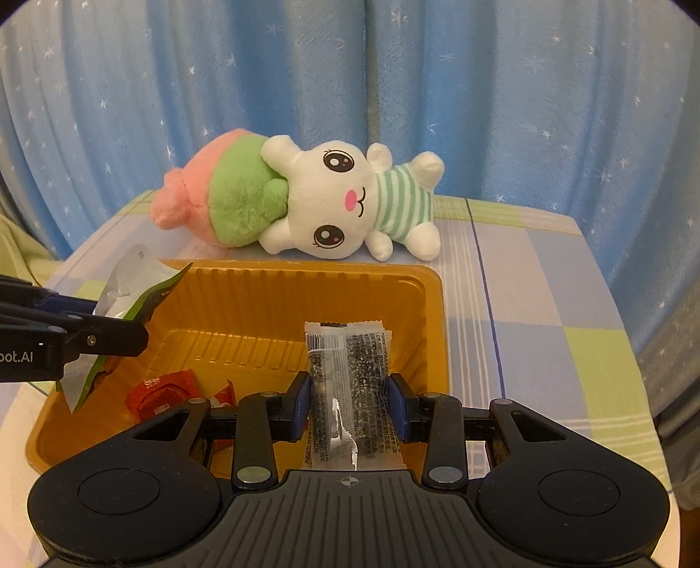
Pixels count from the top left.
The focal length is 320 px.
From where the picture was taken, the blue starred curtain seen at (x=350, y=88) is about 39.0 centimetres away.
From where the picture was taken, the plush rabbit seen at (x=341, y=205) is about 29.9 centimetres away.
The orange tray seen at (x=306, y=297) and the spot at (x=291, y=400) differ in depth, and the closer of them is the spot at (x=291, y=400).
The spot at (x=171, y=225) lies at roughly 28.6 centimetres from the camera.
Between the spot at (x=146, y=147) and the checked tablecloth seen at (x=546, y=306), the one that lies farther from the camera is the spot at (x=146, y=147).
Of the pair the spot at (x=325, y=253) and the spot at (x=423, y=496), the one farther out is the spot at (x=325, y=253).
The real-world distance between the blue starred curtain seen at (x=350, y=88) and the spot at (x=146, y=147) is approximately 45.5 centimetres.
